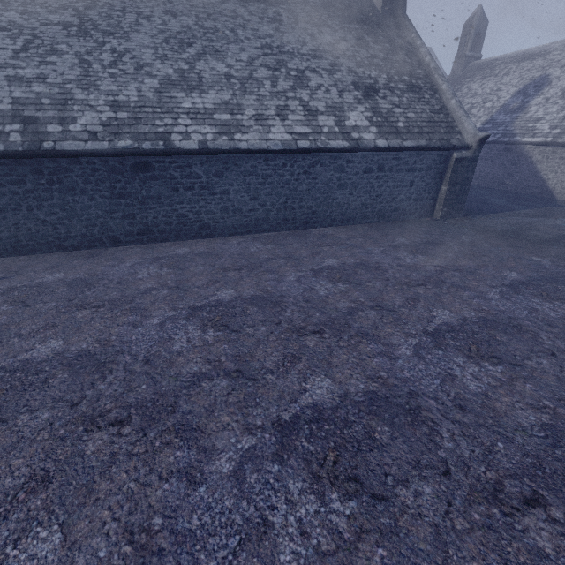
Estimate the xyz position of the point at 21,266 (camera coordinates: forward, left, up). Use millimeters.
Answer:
(7941, 7333, 459)

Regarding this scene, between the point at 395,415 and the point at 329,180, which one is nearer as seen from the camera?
the point at 395,415

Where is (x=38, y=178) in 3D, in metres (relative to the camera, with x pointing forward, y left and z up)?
(7.91, 6.83, 2.90)

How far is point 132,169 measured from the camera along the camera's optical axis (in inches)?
334

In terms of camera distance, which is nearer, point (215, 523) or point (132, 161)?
point (215, 523)

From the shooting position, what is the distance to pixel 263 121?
9.52 metres

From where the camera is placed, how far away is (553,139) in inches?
626

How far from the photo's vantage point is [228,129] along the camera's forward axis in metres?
9.09

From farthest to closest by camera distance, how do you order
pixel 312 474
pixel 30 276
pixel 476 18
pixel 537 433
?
pixel 476 18
pixel 30 276
pixel 537 433
pixel 312 474

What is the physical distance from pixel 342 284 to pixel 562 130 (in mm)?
18814

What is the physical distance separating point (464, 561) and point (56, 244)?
11241 millimetres

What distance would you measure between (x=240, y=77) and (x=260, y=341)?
383 inches

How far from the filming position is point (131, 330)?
5332mm

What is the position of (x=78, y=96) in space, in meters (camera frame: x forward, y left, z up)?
(8.35, 6.04, 5.49)

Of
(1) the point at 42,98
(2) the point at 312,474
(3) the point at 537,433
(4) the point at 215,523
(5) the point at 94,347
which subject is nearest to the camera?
(4) the point at 215,523

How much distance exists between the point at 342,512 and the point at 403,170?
1148cm

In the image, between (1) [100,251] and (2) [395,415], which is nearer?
(2) [395,415]

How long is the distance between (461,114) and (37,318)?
613 inches

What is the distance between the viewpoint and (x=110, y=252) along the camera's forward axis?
883cm

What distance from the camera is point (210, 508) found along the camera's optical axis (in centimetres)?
279

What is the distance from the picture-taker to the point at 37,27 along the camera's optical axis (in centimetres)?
903

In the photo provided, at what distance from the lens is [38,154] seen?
7.55 meters

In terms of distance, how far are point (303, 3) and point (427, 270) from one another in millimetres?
13167
